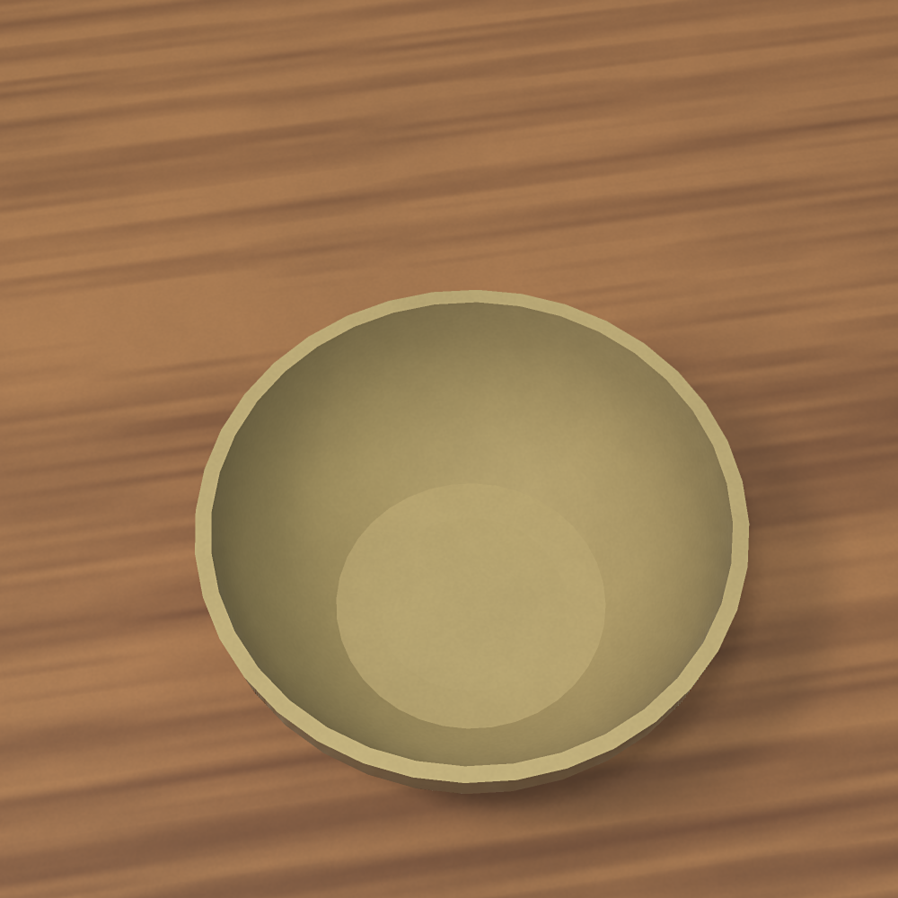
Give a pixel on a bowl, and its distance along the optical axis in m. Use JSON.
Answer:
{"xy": [471, 540], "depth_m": 0.369}

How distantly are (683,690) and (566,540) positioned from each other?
63 mm

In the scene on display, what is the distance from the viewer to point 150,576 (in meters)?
0.369

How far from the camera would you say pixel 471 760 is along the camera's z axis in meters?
0.335

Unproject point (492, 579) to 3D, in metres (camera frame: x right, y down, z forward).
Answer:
(0.009, 0.027, 0.364)

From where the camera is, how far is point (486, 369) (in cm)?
36.7

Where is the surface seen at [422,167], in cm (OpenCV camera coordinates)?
(-0.6, -6.7, 42.3)

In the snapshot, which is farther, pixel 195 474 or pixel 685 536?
pixel 195 474

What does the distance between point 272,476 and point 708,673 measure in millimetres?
96

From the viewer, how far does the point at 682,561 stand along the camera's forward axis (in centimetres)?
34.9

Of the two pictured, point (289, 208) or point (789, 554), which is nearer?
point (789, 554)

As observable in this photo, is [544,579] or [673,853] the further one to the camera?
[544,579]

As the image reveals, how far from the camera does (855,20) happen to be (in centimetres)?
44.5

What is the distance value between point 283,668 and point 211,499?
3.5 centimetres

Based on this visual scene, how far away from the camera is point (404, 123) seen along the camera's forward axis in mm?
430

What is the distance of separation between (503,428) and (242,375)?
62 mm

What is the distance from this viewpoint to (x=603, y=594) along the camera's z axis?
36.2cm

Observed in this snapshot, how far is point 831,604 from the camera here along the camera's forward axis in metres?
0.365
